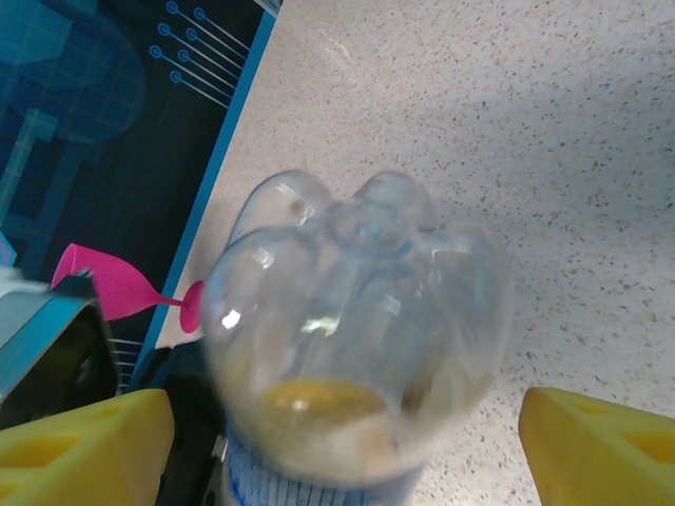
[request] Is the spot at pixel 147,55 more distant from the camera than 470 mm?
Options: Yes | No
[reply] Yes
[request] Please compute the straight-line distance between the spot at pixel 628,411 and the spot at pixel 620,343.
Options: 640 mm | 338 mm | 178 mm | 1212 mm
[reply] 178 mm
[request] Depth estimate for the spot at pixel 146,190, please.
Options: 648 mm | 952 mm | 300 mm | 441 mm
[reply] 648 mm
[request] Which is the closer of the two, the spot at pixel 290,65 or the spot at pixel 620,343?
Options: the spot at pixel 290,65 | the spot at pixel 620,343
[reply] the spot at pixel 620,343
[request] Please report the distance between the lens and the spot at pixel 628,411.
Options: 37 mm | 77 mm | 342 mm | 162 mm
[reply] 77 mm
